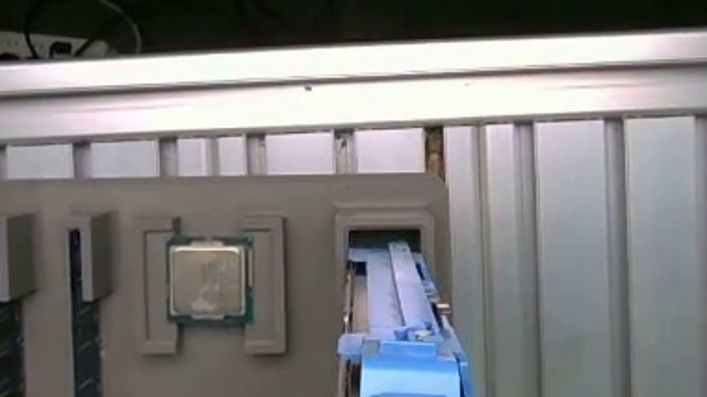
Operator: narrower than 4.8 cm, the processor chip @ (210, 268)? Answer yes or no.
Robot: Yes
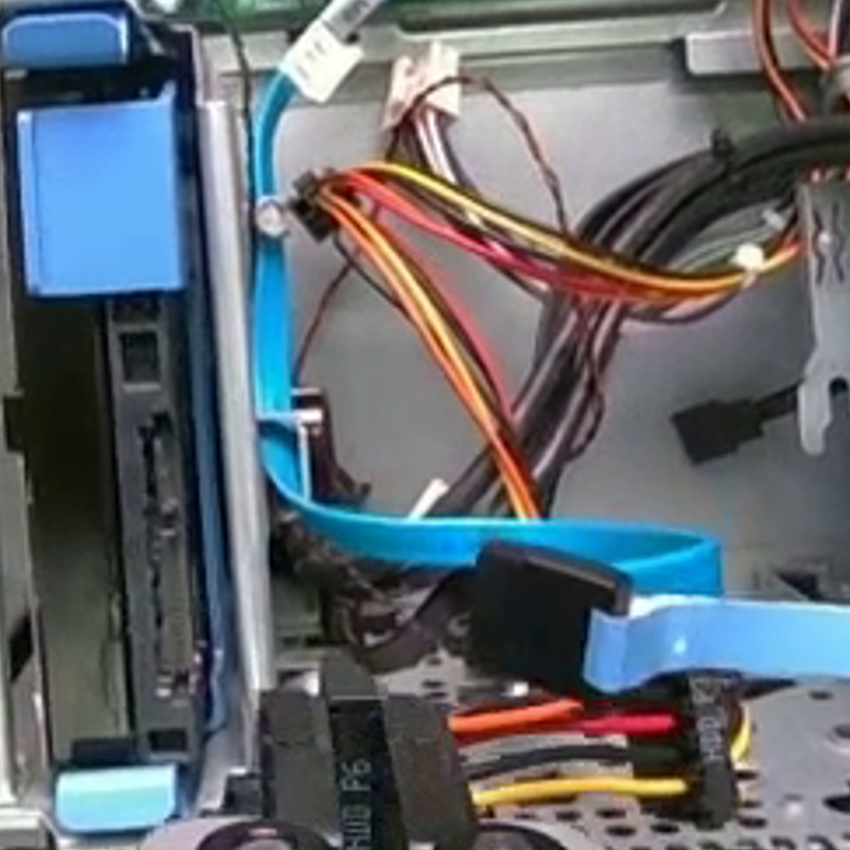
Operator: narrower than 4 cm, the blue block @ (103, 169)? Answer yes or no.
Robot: Yes
